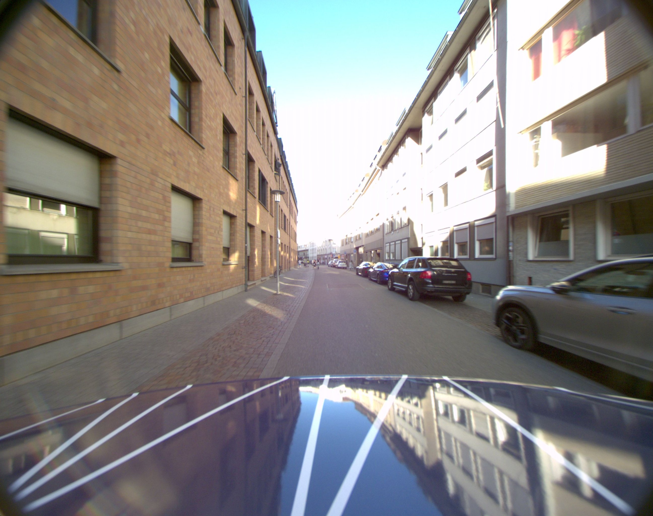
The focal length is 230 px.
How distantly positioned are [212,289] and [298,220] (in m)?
44.5

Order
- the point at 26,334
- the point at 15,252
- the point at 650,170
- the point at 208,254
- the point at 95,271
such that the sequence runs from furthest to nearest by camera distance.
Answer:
the point at 208,254 > the point at 650,170 > the point at 95,271 > the point at 15,252 > the point at 26,334

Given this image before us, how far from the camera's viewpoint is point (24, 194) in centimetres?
327

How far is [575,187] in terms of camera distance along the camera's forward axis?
604 cm

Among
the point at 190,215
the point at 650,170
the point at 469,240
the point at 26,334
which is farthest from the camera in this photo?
the point at 469,240

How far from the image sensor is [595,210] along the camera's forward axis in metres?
5.72

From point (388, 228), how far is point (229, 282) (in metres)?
18.2

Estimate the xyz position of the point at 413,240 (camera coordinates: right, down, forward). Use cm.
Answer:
(657, -152, 1751)

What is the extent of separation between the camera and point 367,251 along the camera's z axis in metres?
34.8

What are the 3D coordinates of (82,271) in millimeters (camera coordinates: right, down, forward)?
(-4381, 201, 4090)

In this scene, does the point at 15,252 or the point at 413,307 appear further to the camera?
the point at 413,307

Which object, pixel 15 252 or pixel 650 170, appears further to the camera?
pixel 650 170

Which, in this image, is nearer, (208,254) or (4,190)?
(4,190)

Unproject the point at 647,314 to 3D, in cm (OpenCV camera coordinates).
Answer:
(343, 58, 245)

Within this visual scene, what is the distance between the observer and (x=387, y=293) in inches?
427

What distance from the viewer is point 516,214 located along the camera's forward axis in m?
7.42

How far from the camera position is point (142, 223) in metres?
4.99

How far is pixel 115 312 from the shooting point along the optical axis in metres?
4.33

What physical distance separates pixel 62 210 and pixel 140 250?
137 cm

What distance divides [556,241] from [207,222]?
11831mm

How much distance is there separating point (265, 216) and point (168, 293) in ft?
35.5

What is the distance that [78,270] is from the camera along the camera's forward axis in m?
4.05

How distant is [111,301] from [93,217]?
159cm
